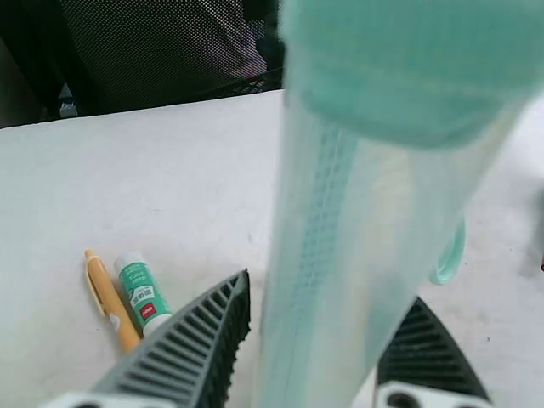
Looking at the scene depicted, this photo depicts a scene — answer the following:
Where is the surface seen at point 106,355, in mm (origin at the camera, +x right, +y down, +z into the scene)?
(-103, 92, 238)

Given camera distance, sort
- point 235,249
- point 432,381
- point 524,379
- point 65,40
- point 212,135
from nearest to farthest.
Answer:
point 432,381 < point 524,379 < point 235,249 < point 212,135 < point 65,40

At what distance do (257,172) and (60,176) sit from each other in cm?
19.3

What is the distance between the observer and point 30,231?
0.323 metres

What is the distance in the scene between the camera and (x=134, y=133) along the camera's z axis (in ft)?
1.383

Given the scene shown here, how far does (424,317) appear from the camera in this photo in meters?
0.098

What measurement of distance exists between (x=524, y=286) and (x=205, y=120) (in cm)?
33.4

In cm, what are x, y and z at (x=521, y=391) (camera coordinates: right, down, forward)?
(13.3, 9.9, 20.5)

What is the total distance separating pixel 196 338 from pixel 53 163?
1.210ft

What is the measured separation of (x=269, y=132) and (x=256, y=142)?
0.072ft

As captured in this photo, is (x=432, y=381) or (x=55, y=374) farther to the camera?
(x=55, y=374)

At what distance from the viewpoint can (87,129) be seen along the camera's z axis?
43.4 centimetres

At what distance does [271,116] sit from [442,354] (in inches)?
14.40

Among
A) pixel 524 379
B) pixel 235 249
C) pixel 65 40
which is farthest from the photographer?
pixel 65 40

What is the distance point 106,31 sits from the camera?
0.561 metres

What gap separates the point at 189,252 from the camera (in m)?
0.293

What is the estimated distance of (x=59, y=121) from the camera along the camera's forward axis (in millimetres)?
451

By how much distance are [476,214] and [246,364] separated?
0.209 meters

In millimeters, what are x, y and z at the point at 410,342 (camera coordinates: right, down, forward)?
(33, 33, 94)

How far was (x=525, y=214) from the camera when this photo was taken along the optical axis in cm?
29.8

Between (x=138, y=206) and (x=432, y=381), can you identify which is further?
(x=138, y=206)

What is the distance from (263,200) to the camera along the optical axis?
32.9cm

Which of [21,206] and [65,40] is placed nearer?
[21,206]
